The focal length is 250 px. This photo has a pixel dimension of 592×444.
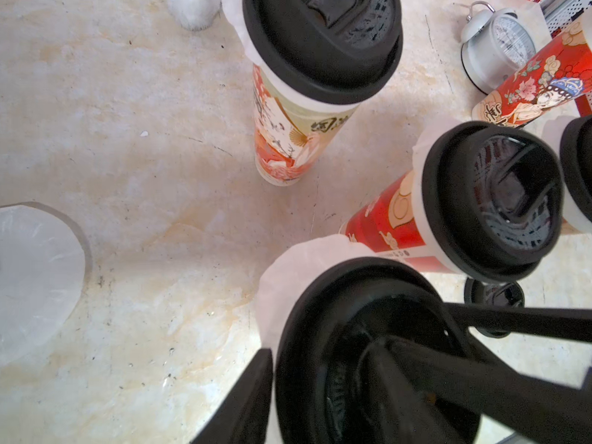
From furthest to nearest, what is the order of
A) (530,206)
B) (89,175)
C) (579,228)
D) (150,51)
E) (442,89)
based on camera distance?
(442,89) > (150,51) > (89,175) > (579,228) > (530,206)

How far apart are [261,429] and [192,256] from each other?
198 millimetres

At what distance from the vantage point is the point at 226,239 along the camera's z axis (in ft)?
0.88

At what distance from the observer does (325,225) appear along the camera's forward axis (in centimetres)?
29.4

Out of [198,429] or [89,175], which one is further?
[89,175]

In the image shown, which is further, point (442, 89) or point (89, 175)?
point (442, 89)

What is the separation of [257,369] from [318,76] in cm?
12.1

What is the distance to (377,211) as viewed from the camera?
7.77 inches

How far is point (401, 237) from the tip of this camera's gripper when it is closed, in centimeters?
10.2

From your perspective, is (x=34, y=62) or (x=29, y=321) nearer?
(x=29, y=321)

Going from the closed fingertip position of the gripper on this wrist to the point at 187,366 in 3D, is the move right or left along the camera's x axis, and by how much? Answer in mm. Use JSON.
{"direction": "left", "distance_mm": 106}

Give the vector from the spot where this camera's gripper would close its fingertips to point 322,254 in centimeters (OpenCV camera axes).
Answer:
(0.3, -3.6, 1.7)

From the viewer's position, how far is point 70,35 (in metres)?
0.28

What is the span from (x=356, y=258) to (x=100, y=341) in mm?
241

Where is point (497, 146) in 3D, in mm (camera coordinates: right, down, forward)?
(109, -38, 124)

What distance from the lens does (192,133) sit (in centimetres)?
28.2

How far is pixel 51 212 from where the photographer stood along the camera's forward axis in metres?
0.24

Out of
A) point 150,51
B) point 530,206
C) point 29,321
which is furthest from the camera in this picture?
point 150,51

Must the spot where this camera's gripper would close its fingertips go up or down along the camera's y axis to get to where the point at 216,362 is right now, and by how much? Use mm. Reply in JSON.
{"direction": "down", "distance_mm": 73}

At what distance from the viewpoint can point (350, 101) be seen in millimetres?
132

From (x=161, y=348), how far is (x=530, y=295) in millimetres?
481

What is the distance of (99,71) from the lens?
0.27m

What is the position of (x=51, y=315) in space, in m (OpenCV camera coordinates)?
(-0.193, 0.070, 0.219)

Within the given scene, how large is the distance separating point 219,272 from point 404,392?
0.715 feet

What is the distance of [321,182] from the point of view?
30.4 cm

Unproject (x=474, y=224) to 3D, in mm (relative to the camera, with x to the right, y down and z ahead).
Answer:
(88, 1, 115)

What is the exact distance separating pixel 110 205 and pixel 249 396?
0.25 m
